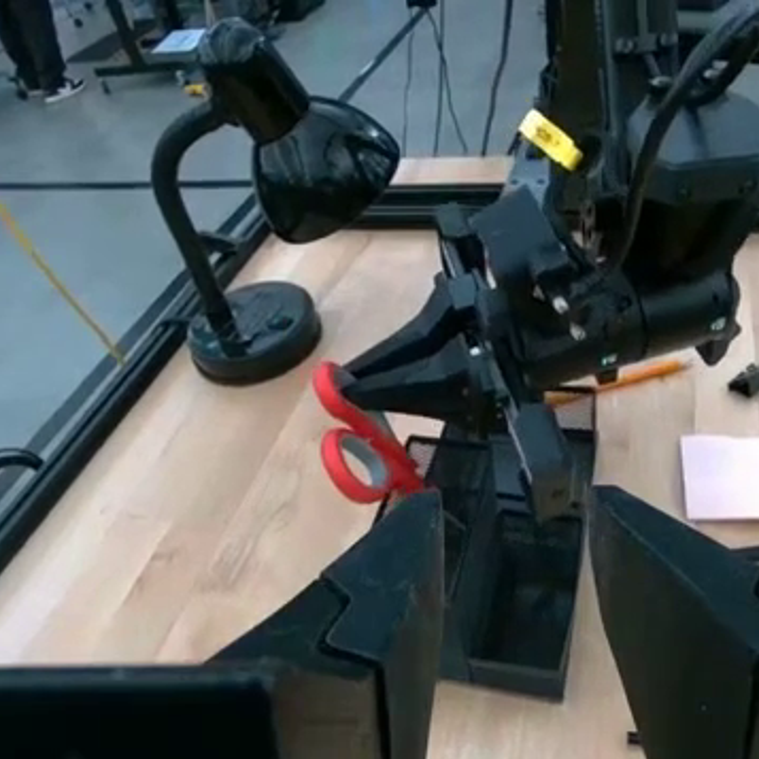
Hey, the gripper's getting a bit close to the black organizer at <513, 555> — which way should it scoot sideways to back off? left
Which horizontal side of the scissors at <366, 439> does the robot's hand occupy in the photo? right
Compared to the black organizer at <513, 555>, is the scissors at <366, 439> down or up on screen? up
